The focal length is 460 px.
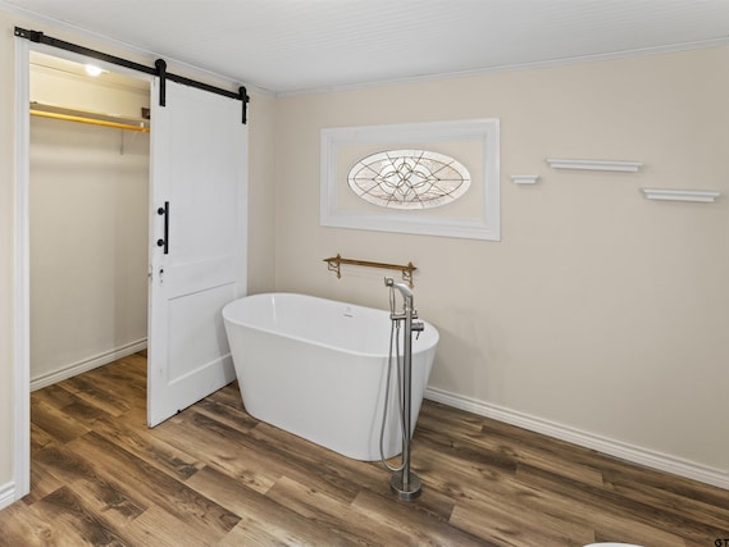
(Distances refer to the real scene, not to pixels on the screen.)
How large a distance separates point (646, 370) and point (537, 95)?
1650mm

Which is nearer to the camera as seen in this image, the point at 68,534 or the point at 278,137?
the point at 68,534

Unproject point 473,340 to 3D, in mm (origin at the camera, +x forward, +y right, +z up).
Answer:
(3061, 709, -435)

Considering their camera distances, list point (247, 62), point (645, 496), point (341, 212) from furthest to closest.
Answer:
point (341, 212) → point (247, 62) → point (645, 496)

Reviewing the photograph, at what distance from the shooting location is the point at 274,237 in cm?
380

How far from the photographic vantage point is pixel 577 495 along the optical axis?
7.52ft

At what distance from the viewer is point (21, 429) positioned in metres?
2.10

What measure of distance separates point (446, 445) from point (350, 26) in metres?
2.28

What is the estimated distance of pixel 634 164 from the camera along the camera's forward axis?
2461mm

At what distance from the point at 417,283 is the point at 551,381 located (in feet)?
3.37

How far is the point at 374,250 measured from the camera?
3365 millimetres

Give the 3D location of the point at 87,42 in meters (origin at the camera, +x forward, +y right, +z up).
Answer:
(2.26, -1.38, 1.15)

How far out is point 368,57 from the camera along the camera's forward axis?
8.67ft

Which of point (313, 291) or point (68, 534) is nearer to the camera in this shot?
point (68, 534)

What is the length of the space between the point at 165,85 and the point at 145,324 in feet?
7.28

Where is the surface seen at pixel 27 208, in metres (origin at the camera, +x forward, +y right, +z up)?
(2.04, -1.53, 0.30)

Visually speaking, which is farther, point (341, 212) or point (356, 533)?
point (341, 212)

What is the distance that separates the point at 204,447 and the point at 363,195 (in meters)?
1.97

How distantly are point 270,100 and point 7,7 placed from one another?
1904 mm

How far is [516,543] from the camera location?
6.42ft

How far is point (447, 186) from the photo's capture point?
3.08 meters

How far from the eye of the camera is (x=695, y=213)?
2.38 meters

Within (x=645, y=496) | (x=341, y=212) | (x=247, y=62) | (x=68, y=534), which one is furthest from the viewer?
(x=341, y=212)
